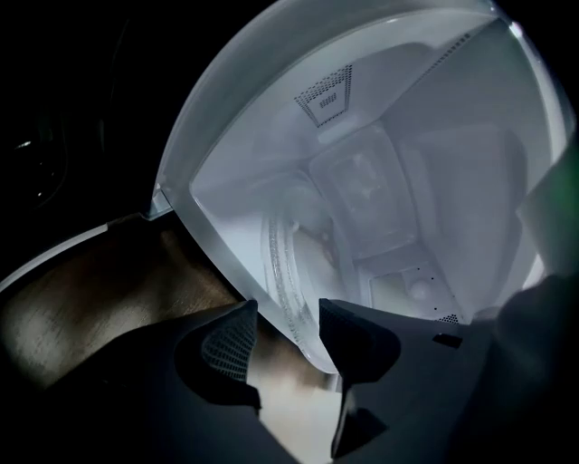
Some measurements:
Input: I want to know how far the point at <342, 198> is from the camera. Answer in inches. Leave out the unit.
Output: 11.3
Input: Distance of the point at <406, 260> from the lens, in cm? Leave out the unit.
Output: 23.8
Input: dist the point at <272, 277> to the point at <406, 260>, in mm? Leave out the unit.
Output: 301
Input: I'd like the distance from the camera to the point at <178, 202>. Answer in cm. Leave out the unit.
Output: 7.1
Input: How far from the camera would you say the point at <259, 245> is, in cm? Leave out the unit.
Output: 9.2
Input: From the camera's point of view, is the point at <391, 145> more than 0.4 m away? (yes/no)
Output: No.
